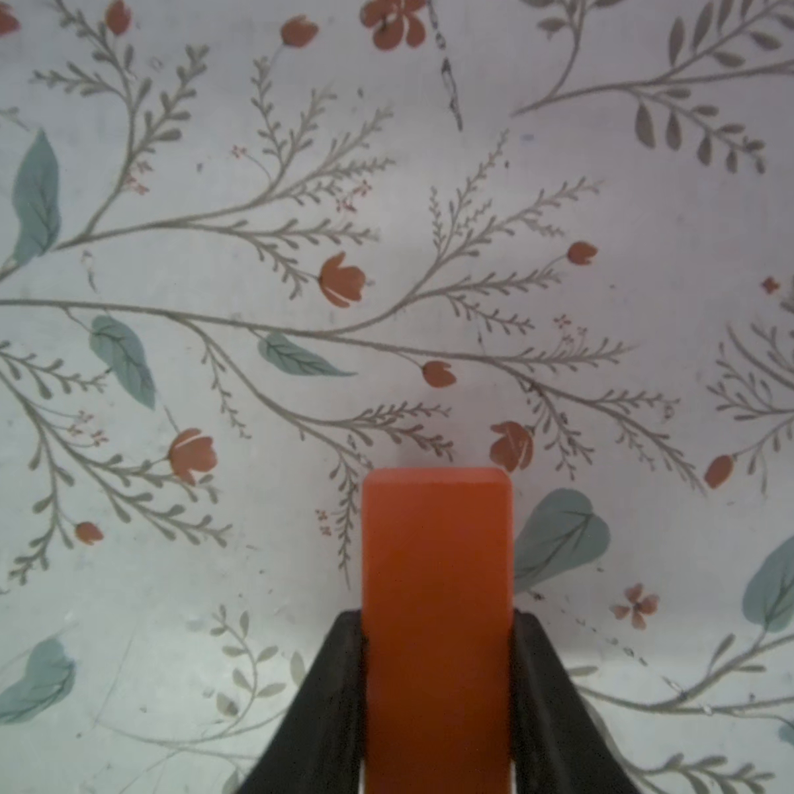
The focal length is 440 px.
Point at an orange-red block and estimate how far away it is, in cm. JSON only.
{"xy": [437, 514], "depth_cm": 8.6}
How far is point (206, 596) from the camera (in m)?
0.109
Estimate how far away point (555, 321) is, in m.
0.109
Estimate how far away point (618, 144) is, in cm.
10.8
